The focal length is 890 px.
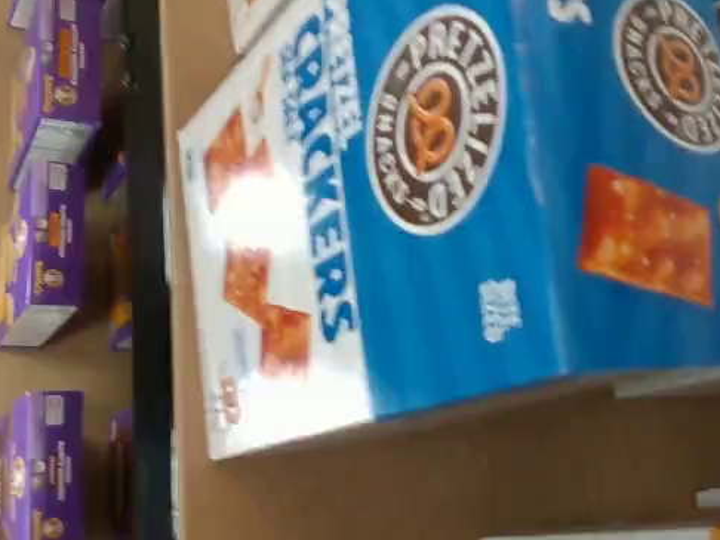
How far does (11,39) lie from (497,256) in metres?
1.006

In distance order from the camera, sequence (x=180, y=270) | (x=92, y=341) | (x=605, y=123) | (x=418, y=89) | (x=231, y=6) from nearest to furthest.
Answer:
(x=605, y=123) → (x=418, y=89) → (x=180, y=270) → (x=231, y=6) → (x=92, y=341)

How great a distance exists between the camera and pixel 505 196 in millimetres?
197

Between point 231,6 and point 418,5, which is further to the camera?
point 231,6

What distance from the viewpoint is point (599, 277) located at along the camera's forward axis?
184 millimetres

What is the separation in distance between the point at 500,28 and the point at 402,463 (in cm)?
23.4

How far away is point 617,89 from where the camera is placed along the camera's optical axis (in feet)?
0.653

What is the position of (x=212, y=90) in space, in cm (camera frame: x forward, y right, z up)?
(40.2, -6.6, 8.1)

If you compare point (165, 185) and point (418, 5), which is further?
point (165, 185)

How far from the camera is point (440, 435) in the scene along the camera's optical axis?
405mm

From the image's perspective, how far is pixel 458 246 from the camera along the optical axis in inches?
8.31

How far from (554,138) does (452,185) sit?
0.032 metres

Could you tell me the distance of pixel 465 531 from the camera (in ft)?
1.304

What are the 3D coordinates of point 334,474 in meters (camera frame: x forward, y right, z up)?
(0.375, -0.011, -0.086)

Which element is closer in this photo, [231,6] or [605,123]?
[605,123]

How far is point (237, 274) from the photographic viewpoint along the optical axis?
1.061 feet

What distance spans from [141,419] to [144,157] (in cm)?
12.2

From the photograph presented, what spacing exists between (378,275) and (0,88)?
36.41 inches

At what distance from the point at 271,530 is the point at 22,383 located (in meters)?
0.673

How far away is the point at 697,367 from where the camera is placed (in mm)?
188

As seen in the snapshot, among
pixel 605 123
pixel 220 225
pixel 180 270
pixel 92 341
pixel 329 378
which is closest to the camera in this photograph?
pixel 605 123

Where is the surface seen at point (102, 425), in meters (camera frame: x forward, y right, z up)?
(0.975, -0.280, -0.169)

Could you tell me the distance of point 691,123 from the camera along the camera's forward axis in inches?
8.16
